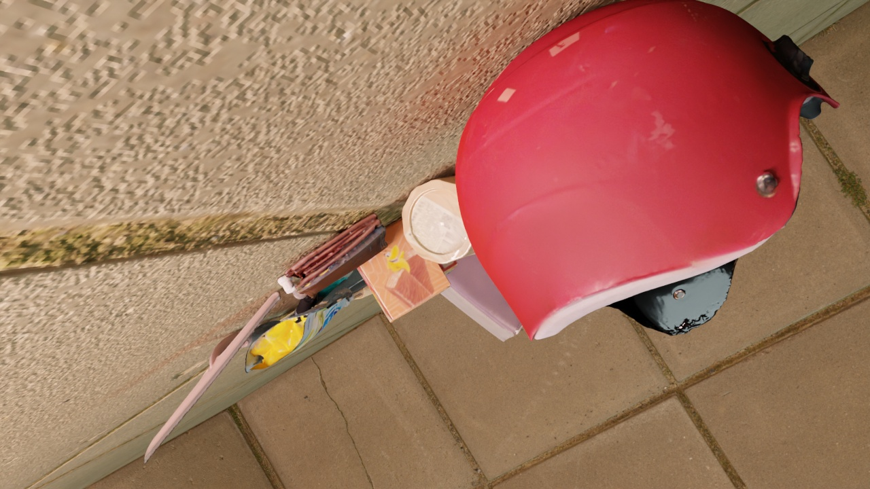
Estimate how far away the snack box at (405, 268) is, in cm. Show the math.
Edge pixels: (386, 227), (431, 298)
True span parallel to the image plane ≈ 9.9 cm
Apparent span = √((431 - 386)² + (298 - 227)²) = 84 px
Focal length ≈ 620 px
Depth = focal length · true span / apparent span = 620 · 9.9 / 84 = 73.1 cm
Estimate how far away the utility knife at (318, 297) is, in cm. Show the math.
Edge pixels: (292, 314), (349, 275)
True span parallel to the image plane ≈ 9.4 cm
Apparent span = √((349 - 292)² + (314 - 275)²) = 69 px
Depth = focal length · true span / apparent span = 620 · 9.4 / 69 = 84.5 cm
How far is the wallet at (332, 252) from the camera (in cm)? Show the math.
Edge pixels: (284, 291), (385, 228)
True span parallel to the image plane ≈ 11.8 cm
Apparent span = √((385 - 284)² + (291 - 228)²) = 119 px
Depth = focal length · true span / apparent span = 620 · 11.8 / 119 = 61.5 cm
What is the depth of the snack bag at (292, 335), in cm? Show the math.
Edge pixels: (245, 363), (351, 292)
True span parallel to the image plane ≈ 15.8 cm
Apparent span = √((351 - 245)² + (363 - 292)²) = 128 px
Depth = focal length · true span / apparent span = 620 · 15.8 / 128 = 76.5 cm
